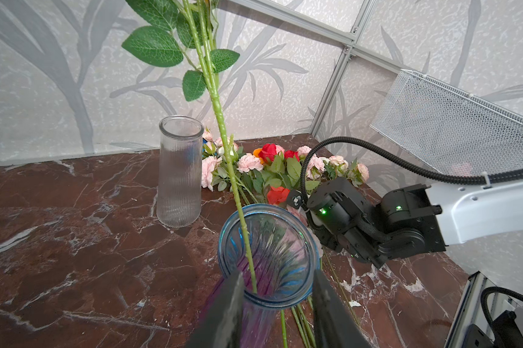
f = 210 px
[request] Looking at the picture, is the red bloom @ <277, 194> down or up from the green stem @ <283, 324>? Just say which.
[reply] Up.
[request] Is a 50 centimetres forward movement of the gripper going to undershoot the red bloom @ <277, 194> with the fingertips? (yes/no)
[reply] No.
[request] Which way — left or right — should the gripper slide to avoid the green stem @ <283, 324>?
[reply] Left.
